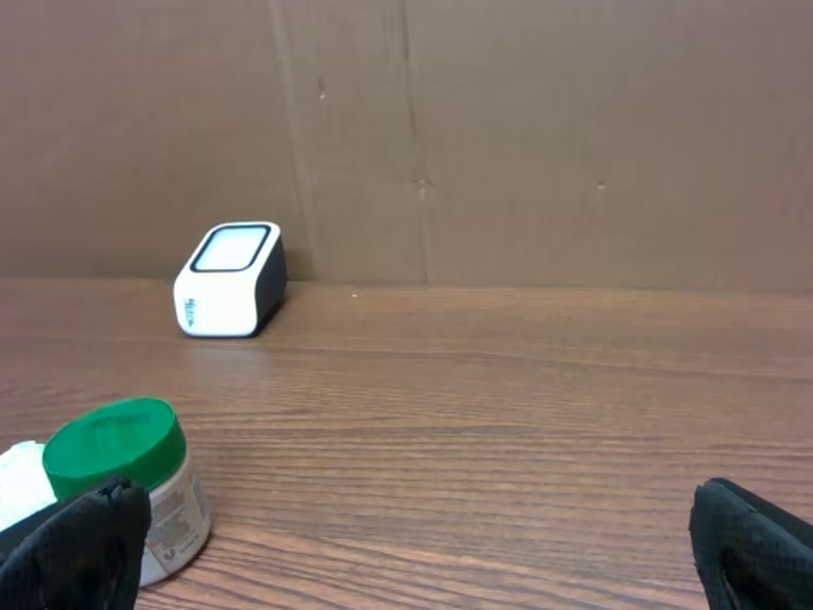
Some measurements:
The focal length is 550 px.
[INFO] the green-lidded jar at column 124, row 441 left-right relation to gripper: left
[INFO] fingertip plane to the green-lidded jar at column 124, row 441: 157 mm
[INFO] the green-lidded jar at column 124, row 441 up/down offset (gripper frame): 114 mm down
